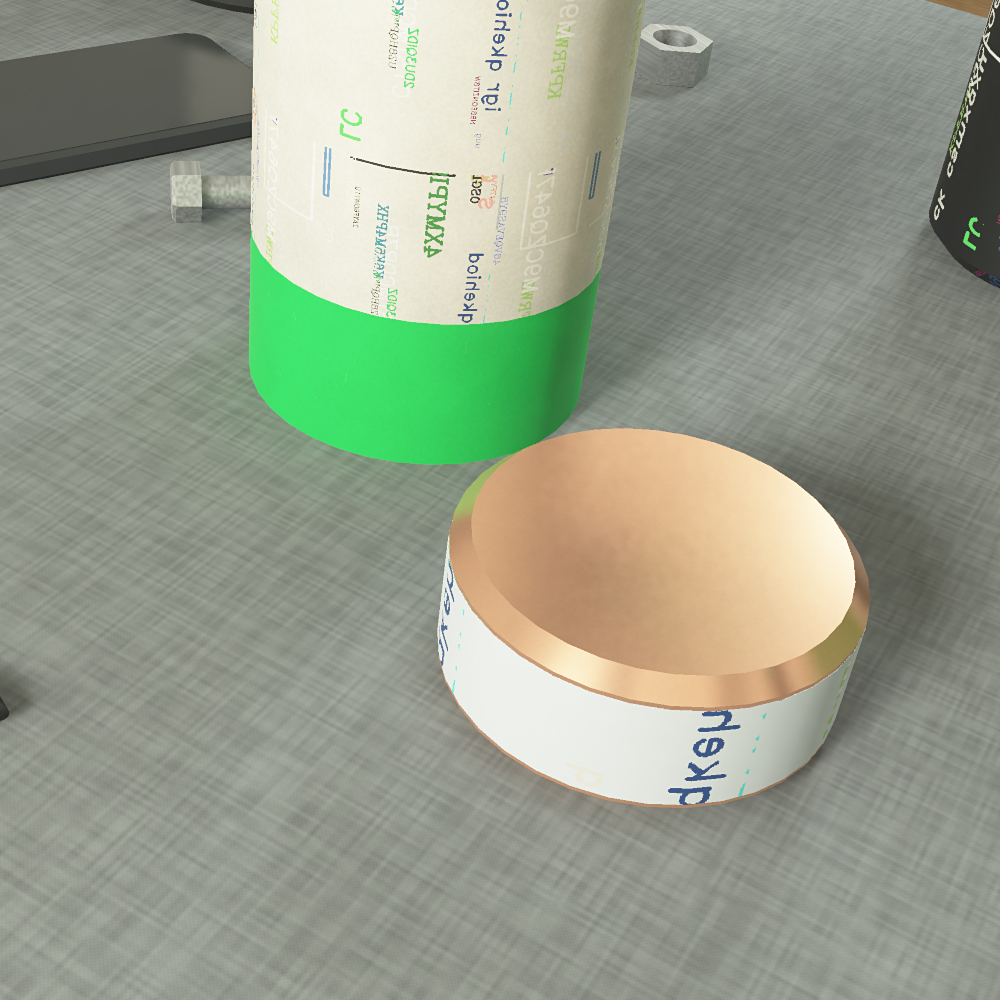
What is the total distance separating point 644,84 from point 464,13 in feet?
0.931

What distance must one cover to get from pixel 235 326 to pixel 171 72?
0.486ft

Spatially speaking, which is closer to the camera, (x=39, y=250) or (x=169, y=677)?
(x=169, y=677)

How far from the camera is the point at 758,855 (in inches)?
11.79

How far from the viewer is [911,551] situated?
0.380m

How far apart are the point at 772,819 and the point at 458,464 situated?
0.407 ft

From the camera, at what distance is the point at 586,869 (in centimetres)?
29.2

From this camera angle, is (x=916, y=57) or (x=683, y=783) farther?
(x=916, y=57)

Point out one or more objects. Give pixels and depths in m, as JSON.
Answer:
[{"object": "can", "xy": [649, 616], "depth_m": 0.297}]

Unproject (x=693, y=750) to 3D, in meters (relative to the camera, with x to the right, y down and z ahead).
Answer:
(0.036, 0.046, 0.292)

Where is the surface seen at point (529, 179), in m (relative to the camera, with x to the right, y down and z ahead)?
(0.006, -0.070, 0.345)

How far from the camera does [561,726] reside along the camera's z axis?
11.58 inches

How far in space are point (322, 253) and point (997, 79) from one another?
0.225 meters

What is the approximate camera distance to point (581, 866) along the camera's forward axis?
0.293m

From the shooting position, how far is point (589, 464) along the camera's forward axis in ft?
1.093

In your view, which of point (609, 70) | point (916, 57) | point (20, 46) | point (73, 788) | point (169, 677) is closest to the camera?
point (73, 788)

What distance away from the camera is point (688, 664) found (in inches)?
11.32

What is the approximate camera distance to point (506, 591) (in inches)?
11.73
